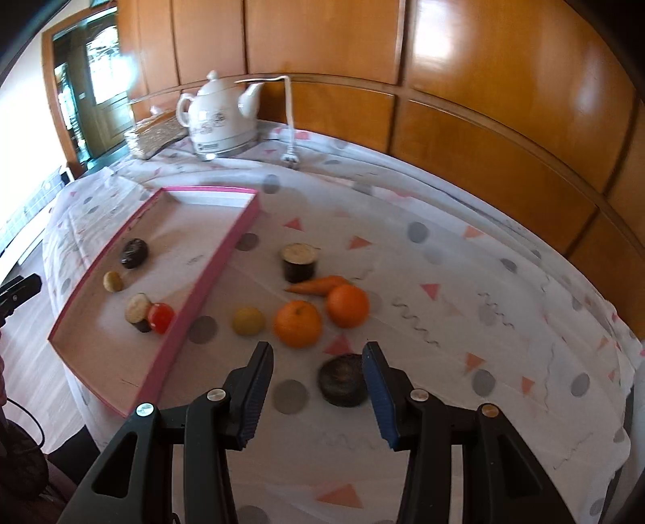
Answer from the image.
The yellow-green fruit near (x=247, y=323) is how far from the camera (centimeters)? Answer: 20.9 cm.
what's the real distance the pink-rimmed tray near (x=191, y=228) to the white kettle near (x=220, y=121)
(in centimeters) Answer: 25.9 cm.
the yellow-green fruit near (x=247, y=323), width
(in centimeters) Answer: 3.0 cm.
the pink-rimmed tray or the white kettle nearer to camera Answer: The pink-rimmed tray.
